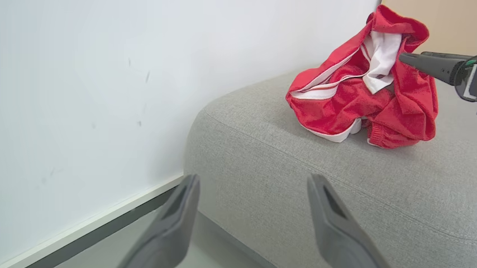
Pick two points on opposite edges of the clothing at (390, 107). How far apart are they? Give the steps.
True size ~ 18.6 cm
Edges: (339, 47), (419, 140)
Size in pixels = sqrt((419 - 339)**2 + (140 - 47)**2) = 123 px
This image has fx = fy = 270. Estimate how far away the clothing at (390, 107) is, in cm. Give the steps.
Distance from the camera = focal length * true size / size in pixels = 270 * 18.6 / 123 = 40.8 cm
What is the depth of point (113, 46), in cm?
46.1
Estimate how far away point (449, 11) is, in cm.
101.5
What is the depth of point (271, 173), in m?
0.434
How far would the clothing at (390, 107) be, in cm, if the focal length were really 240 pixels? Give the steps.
Distance from the camera = focal length * true size / size in pixels = 240 * 18.6 / 123 = 36.3 cm
